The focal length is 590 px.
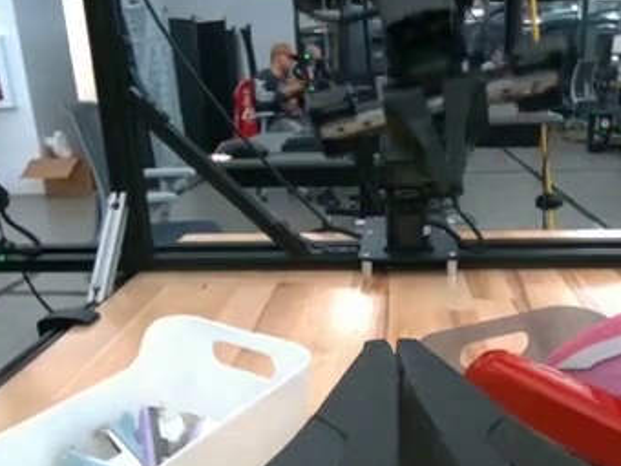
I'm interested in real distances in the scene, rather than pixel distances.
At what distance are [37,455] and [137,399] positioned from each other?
7.2cm

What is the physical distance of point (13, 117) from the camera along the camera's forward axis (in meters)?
4.436

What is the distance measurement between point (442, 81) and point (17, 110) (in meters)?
4.639

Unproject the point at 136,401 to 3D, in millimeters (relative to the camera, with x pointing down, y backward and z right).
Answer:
(115, -405, -119)

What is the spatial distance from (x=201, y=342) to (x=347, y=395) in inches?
14.12

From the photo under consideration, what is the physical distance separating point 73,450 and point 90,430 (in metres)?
0.016

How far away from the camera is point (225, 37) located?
205.07 inches

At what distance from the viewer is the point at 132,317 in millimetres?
655

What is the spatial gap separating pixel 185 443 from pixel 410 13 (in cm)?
32.1

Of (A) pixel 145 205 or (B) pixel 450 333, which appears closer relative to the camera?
(B) pixel 450 333

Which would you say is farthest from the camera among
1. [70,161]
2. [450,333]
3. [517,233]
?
[70,161]

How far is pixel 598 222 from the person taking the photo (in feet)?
10.716

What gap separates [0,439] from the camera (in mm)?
341

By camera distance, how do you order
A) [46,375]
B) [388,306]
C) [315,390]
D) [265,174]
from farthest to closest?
[265,174] > [388,306] > [46,375] > [315,390]

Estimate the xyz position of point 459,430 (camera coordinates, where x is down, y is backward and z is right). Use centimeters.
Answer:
(2.4, -6.9, 1.8)

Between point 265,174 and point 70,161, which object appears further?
point 70,161

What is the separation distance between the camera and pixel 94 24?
71.6 centimetres

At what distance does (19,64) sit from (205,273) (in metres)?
4.226

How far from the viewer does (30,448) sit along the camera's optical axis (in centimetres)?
35.1

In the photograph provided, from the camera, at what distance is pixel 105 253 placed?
73.6 centimetres

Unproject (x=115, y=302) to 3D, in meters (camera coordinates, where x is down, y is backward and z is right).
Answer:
(0.082, -0.702, -0.227)

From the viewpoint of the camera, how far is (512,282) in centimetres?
68.7

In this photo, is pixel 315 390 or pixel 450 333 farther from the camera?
pixel 315 390
